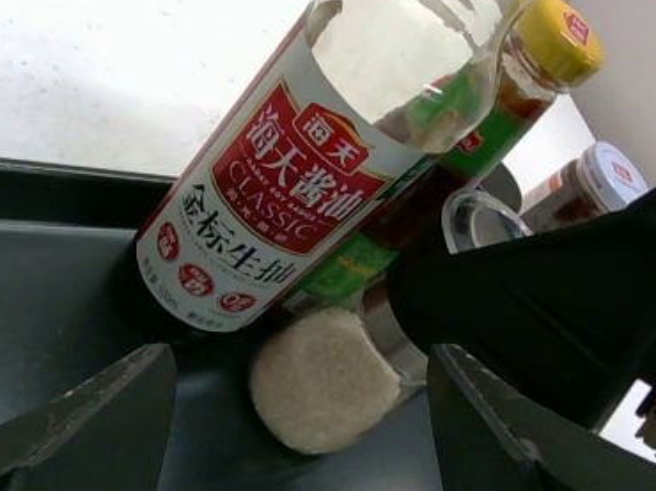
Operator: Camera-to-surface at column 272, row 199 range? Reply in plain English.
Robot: I'd estimate 23.0cm.
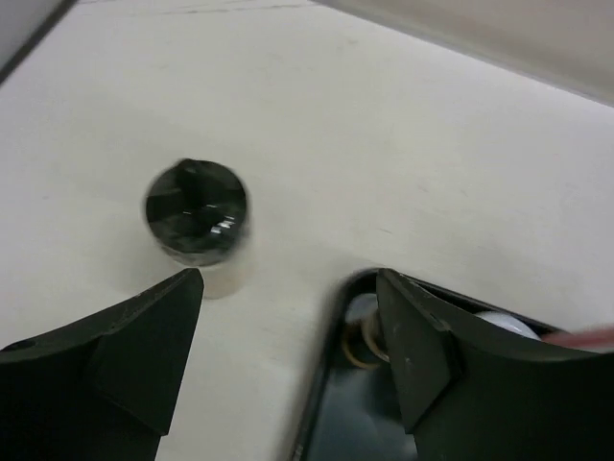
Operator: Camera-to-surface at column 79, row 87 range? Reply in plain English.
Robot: I'd estimate 37.4cm.
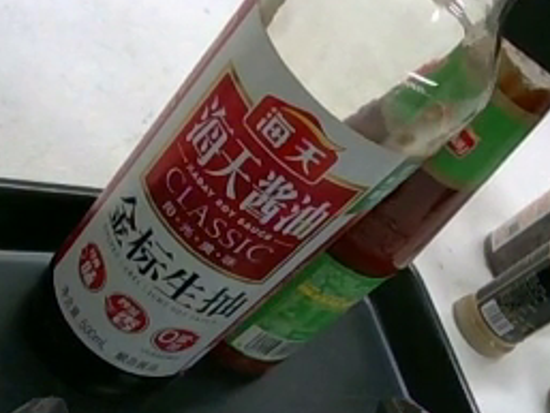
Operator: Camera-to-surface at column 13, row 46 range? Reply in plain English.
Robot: I'd estimate 38.0cm.
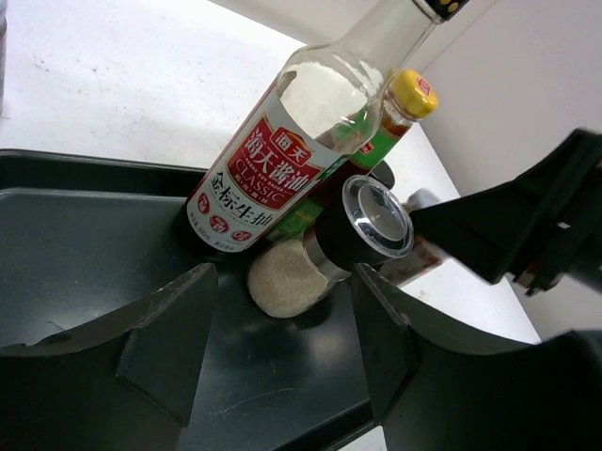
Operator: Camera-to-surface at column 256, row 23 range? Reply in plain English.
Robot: I'd estimate 56.2cm.
